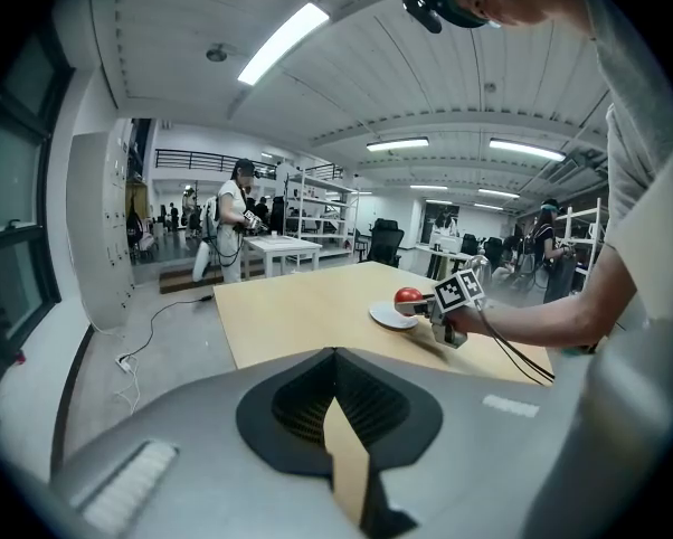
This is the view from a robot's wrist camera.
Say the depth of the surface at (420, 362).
That's 1.1 ft.
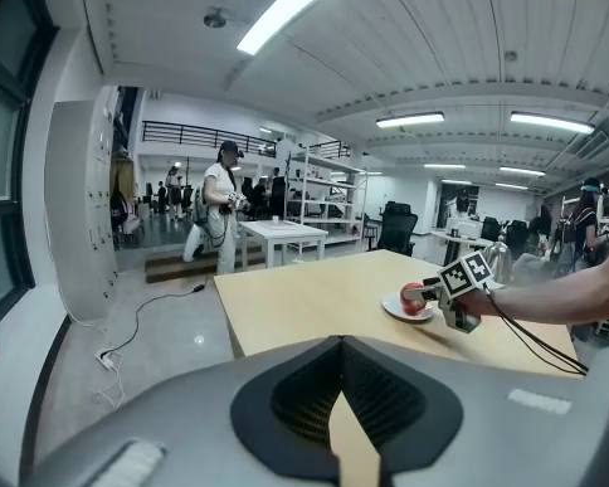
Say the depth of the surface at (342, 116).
That's 9.9 ft.
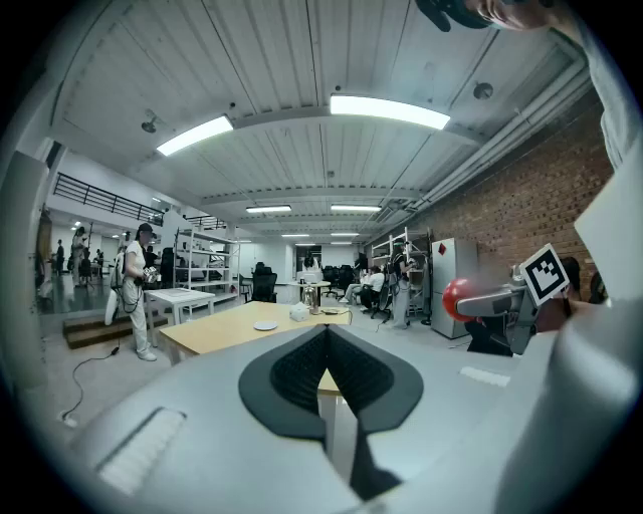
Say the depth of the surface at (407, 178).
That's 8.5 ft.
